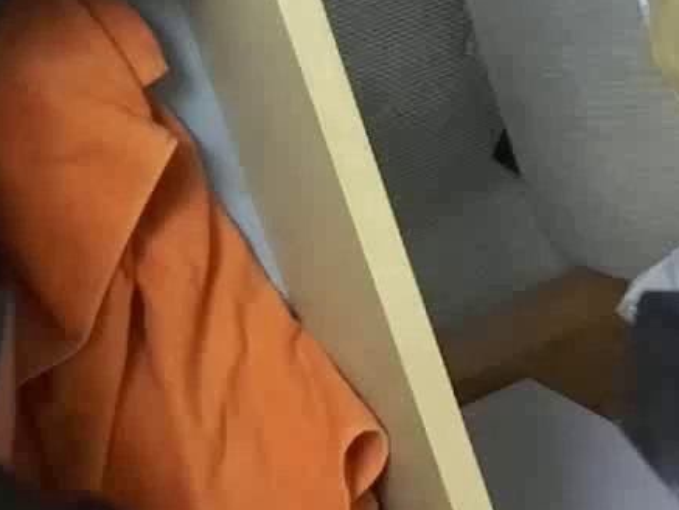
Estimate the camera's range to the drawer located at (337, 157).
That's 0.691 m.

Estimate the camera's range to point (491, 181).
Close to 1.528 m.

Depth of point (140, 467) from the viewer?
About 0.799 m from the camera.

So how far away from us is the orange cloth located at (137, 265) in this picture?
The camera is 0.788 m from the orange cloth located at (137, 265).

